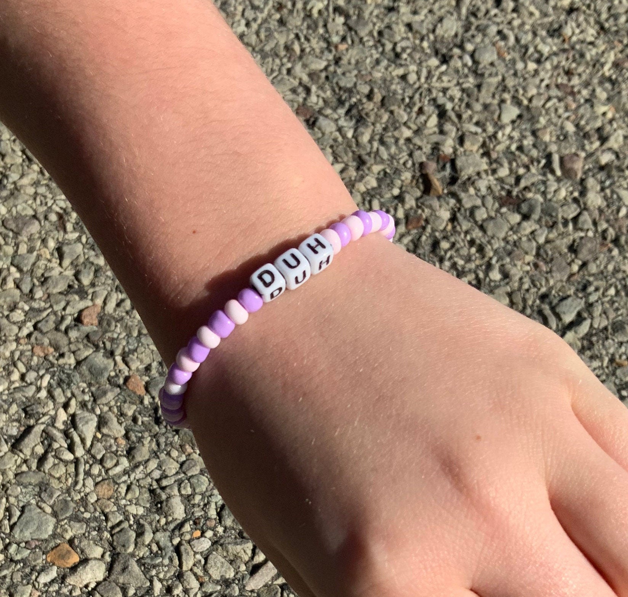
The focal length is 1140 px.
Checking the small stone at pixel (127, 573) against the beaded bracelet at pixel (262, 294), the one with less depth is the beaded bracelet.
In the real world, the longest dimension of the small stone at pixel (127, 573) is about 0.4 inches.
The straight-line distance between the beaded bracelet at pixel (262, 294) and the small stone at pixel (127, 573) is 4.2 inches.
